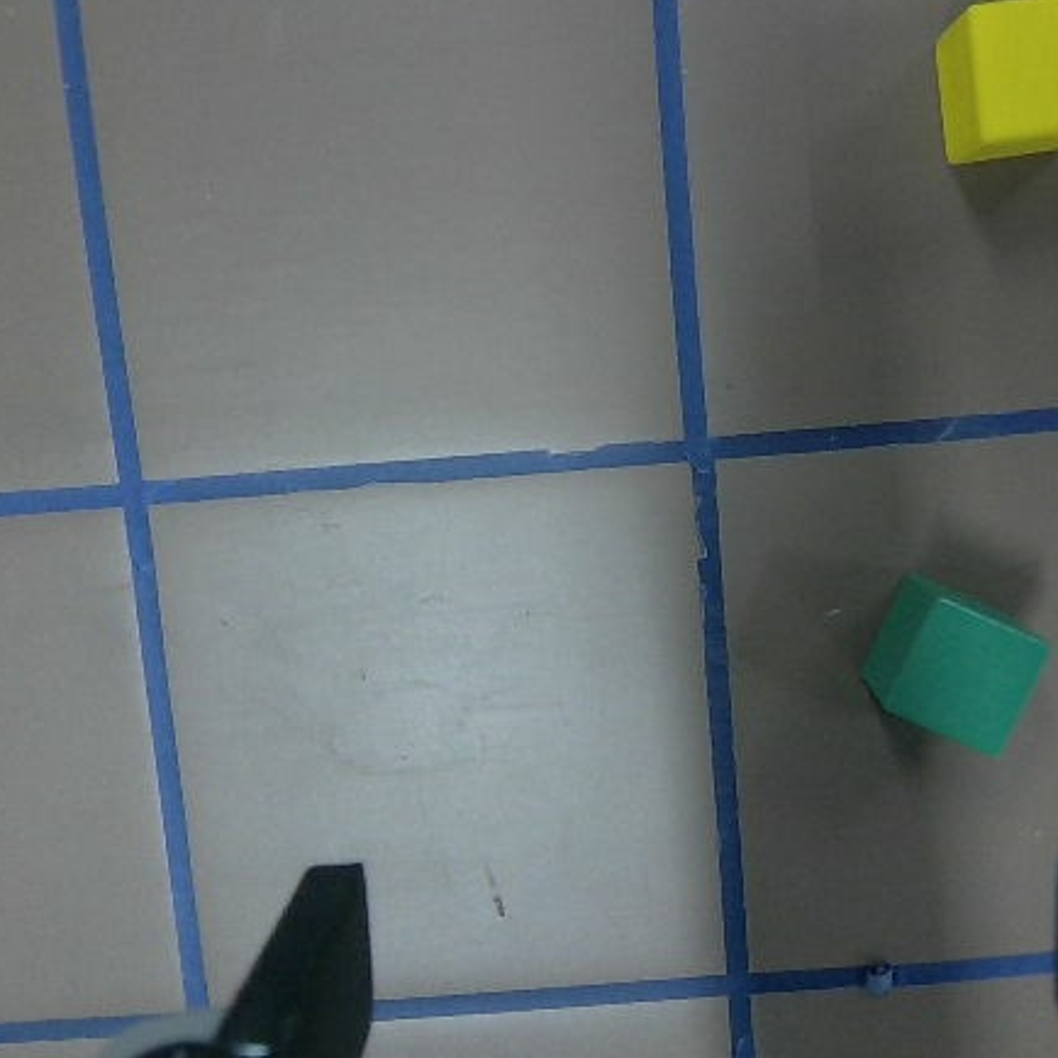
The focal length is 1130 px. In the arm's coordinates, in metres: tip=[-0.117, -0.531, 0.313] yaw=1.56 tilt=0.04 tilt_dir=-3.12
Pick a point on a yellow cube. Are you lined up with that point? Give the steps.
Yellow cube: at (1025, 64)
Where the gripper would land: (652, 560)
Gap right in the picture ≈ 0.138 m
Gap up in the picture ≈ 0.188 m
Picture right, in the arm's axes = (cos(yaw), sin(yaw)) = (cos(1.56), sin(1.56)) = (0.011, 1.000)
Picture up, in the arm's axes = (-sin(yaw), cos(yaw)) = (-1.000, 0.011)
Move = gap right × picture right + gap up × picture up = 0.138 × (0.011, 1.000) + 0.188 × (-1.000, 0.011) = (-0.186, 0.140) m
Goal = tip + move = (-0.117, -0.531) + (-0.186, 0.140) = (-0.303, -0.391) m
Length of the move = √((-0.186)² + 0.140²) = 0.233 m
Lined up (within 0.02 m)? 0.233 ≥ 0.02, so no
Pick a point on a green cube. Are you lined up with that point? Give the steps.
Green cube: at (954, 666)
Where the gripper would land: (652, 560)
Gap right in the picture ≈ 0.113 m
Gap up in the picture ≈ -0.036 m
Picture right, in the arm's axes = (cos(yaw), sin(yaw)) = (cos(1.56), sin(1.56)) = (0.011, 1.000)
Picture up, in the arm's axes = (-sin(yaw), cos(yaw)) = (-1.000, 0.011)
Move = gap right × picture right + gap up × picture up = 0.113 × (0.011, 1.000) + (-0.036) × (-1.000, 0.011) = (0.037, 0.113) m
Goal = tip + move = (-0.117, -0.531) + (0.037, 0.113) = (-0.080, -0.418) m
Length of the move = √(0.037² + 0.113²) = 0.119 m
Lined up (within 0.02 m)? 0.119 ≥ 0.02, so no
